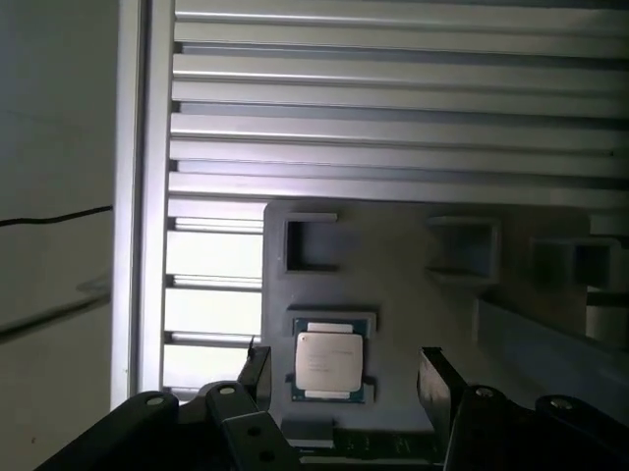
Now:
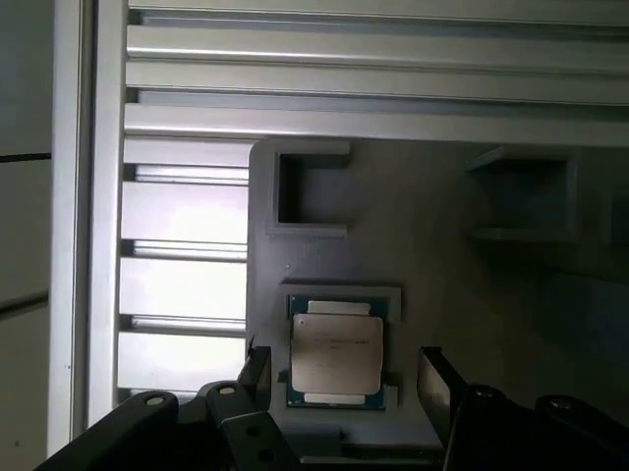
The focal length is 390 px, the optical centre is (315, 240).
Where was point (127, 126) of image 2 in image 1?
[170, 188]
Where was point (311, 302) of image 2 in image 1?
[310, 323]
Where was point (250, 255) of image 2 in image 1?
[264, 287]
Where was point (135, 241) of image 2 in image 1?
[175, 276]
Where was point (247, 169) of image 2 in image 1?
[262, 221]
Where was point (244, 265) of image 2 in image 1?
[259, 294]
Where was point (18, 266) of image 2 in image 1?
[30, 271]
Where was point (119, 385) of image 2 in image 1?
[164, 384]
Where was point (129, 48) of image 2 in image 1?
[172, 130]
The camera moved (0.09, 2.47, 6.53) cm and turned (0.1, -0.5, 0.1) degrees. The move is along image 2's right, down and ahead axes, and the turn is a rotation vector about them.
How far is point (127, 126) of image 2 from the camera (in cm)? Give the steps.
In image 1: (170, 188)
Lens distortion: small
Without the rotation = (170, 188) rotated by (-0.1, 0.5, -0.1) degrees = (174, 189)
Disparity in y = 189 − 126 = 63 px
Pixels from centre = 189 − 240 = -51 px
Depth = (focal length × move down − pixels from centre × move ahead) ÷ disparity = (390 × 2.47 − (-51) × 6.53) ÷ 63 = (963.3 − (-333.03)) ÷ 63 = 1296.33 ÷ 63 = 20.6 cm
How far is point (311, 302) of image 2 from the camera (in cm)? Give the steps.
In image 1: (310, 323)
Lens distortion: small
Without the rotation = (310, 323) rotated by (-0.1, 0.5, -0.1) degrees = (314, 324)
Disparity in y = 324 − 302 = 22 px
Pixels from centre = 324 − 240 = 84 px
Depth = (focal length × move down − pixels from centre × move ahead) ÷ disparity = (390 × 2.47 − 84 × 6.53) ÷ 22 = (963.3 − 548.52) ÷ 22 = 414.78 ÷ 22 = 18.9 cm
